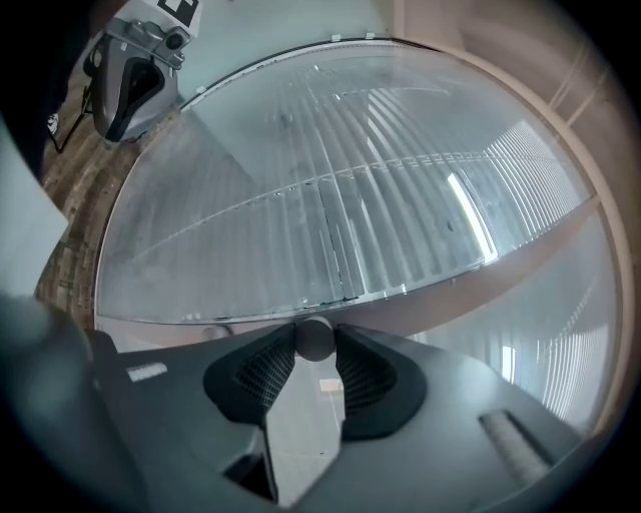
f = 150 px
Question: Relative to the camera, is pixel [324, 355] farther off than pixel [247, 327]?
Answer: no

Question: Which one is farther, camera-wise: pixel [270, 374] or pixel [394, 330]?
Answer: The more distant is pixel [394, 330].

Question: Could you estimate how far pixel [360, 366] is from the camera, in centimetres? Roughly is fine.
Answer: Close to 8 centimetres.

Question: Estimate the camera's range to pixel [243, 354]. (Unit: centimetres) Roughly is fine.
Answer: The camera is 6 centimetres from pixel [243, 354].

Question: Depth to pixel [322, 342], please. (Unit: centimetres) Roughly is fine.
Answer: Somewhere near 11 centimetres.

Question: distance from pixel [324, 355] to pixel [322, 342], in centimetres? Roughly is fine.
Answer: About 1 centimetre apart.

